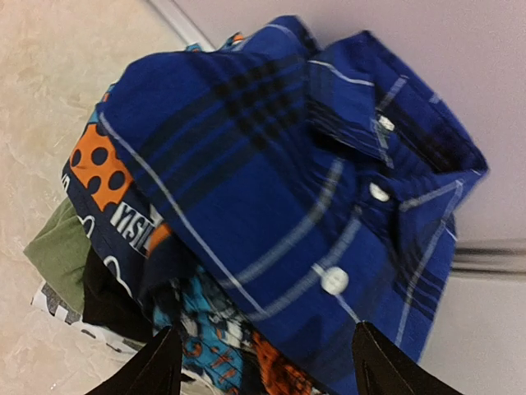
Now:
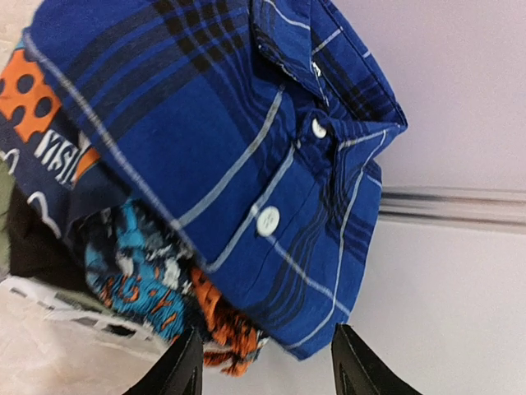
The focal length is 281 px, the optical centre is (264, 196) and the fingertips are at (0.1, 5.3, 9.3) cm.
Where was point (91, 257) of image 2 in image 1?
[159, 317]
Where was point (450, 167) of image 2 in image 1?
out of view
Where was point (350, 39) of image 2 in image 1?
[416, 87]
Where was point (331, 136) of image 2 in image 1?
[392, 197]
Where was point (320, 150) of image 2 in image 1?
[381, 212]
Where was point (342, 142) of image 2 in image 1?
[403, 202]
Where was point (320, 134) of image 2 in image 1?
[381, 196]
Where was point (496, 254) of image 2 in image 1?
out of view
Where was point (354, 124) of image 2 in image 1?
[420, 181]
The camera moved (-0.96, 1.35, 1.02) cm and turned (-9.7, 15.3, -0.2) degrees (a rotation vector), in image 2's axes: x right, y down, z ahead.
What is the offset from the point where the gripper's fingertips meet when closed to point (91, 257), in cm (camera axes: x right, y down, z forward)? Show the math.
In image 1: (159, 317)
Lens distortion: too large to triangulate
Depth by eye ≈ 11.1 cm
Right of the camera ≈ -8.0 cm
Down from the camera ≈ 2.8 cm
Offset = (right, down, depth) − fingertips = (-8.0, 2.8, 11.1) − (0.1, 5.3, 9.3) = (-8.1, -2.5, 1.8) cm
Between the fingers? no
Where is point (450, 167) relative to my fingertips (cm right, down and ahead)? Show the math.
In image 1: out of view, so can't triangulate
Depth by eye ≈ 23.5 cm
Right of the camera ≈ 18.5 cm
Down from the camera ≈ -2.9 cm
Offset = (right, down, depth) − fingertips = (18.5, -2.9, 23.5) − (0.1, 5.3, 9.3) = (18.4, -8.2, 14.2) cm
Between the fingers? no
